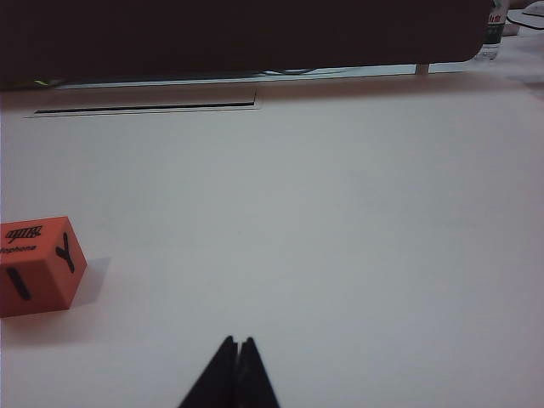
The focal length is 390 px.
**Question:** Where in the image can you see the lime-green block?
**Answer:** I don't see any lime-green block in this image.

